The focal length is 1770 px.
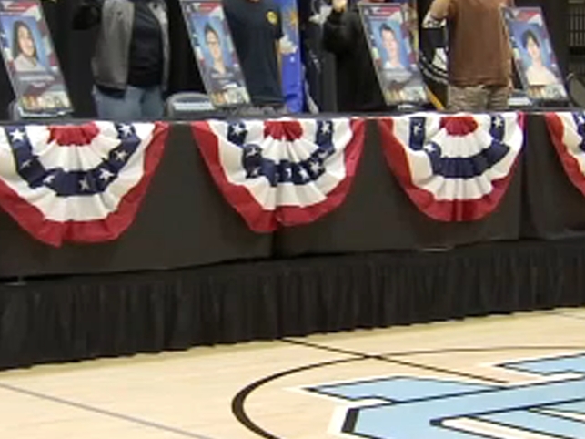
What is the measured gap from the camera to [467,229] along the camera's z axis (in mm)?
8610

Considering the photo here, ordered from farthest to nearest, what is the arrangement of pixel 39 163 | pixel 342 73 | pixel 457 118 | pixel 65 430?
pixel 342 73 → pixel 457 118 → pixel 39 163 → pixel 65 430

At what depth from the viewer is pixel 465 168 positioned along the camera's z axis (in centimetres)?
845

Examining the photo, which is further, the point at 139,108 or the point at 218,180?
the point at 139,108

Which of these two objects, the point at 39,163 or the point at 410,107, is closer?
the point at 39,163

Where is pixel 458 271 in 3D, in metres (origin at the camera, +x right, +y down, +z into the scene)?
(0.80, 0.25, 8.59)

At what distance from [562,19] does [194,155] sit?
9.05 metres

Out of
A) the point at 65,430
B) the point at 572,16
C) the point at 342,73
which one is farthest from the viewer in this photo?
the point at 572,16

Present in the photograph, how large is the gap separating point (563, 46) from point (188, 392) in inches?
407

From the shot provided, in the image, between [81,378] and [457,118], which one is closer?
[81,378]

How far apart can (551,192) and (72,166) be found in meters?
2.82

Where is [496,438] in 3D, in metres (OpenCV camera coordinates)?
(0.66, 0.71, 5.84)

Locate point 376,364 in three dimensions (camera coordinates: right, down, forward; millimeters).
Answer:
(339, 591, 7275)

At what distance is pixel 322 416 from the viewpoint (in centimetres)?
619

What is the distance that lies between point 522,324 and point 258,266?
1.40 metres

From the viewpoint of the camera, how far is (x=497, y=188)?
8.57 meters

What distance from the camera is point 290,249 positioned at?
802 cm

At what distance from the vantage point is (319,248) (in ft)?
26.5

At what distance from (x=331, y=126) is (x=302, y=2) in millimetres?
5699

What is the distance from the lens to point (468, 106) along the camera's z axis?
9.20 metres

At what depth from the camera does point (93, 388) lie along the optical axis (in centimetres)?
669

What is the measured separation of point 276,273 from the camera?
7.89 meters

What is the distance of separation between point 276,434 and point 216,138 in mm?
2035
